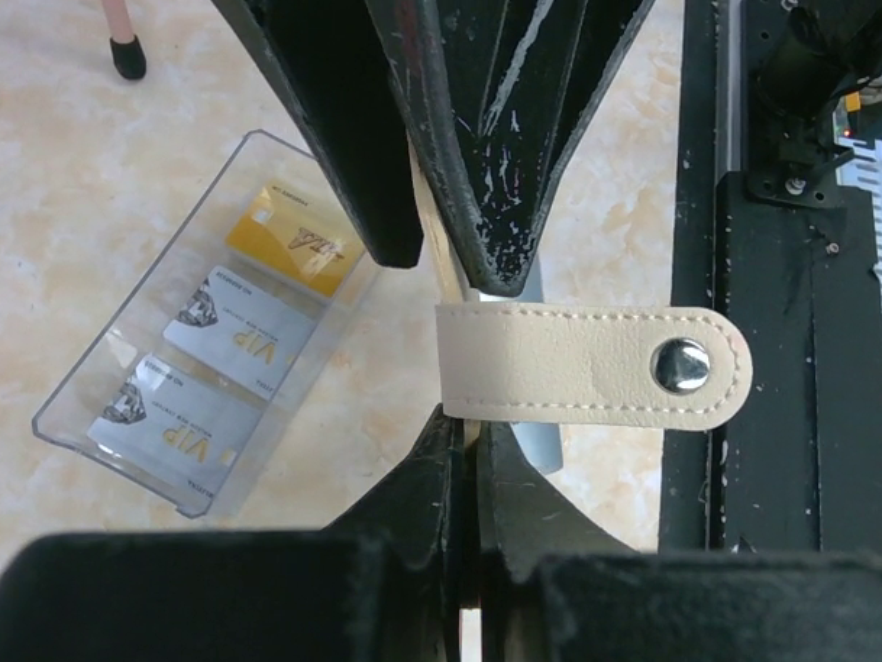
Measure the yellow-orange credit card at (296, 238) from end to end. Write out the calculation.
True size: about 7.3 cm
Edges: (248, 211), (350, 269)
Apparent size = sqrt((350 - 248)^2 + (269 - 211)^2) = 117 px
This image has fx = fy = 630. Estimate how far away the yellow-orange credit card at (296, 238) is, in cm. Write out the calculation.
Distance from the camera = focal length * true size / apparent size = 630 * 7.3 / 117 = 39.3 cm
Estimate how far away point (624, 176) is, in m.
0.452
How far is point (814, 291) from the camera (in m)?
0.436
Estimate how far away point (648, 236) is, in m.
0.439
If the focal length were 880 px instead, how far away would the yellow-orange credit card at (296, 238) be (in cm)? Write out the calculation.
Distance from the camera = focal length * true size / apparent size = 880 * 7.3 / 117 = 54.9 cm
